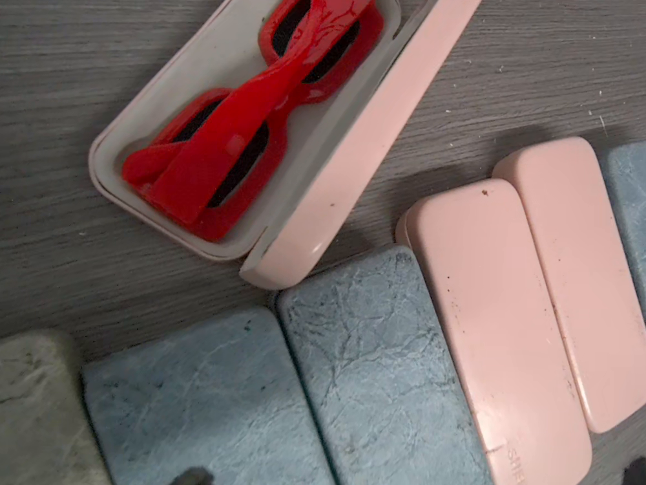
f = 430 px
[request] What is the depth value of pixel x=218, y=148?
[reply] The z-distance from the camera to pixel x=218, y=148 is 192 mm.
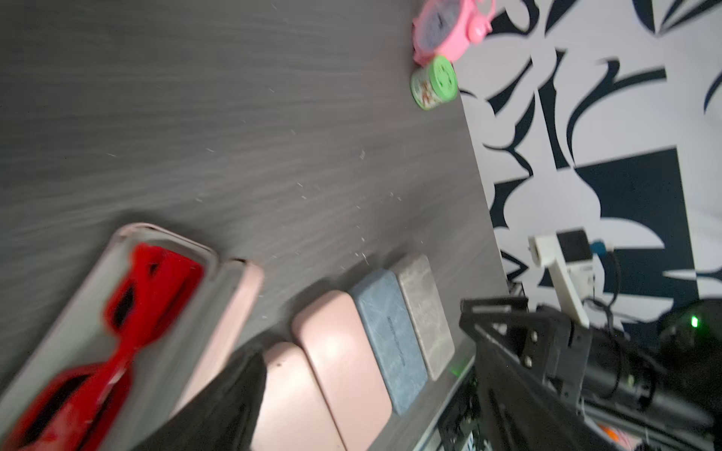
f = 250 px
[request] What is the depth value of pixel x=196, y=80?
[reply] The z-distance from the camera to pixel x=196, y=80 is 235 mm.
